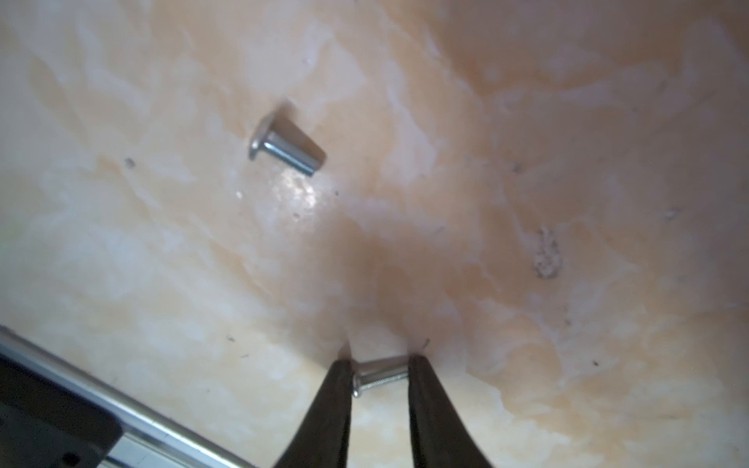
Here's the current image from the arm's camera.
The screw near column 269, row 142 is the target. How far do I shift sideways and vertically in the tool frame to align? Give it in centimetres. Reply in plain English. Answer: It's 2.8 centimetres left and 7.7 centimetres up in the gripper's frame.
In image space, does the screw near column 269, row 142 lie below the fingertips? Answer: No.
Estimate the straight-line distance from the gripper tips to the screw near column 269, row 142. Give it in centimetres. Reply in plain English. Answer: I'd put it at 8.2 centimetres.
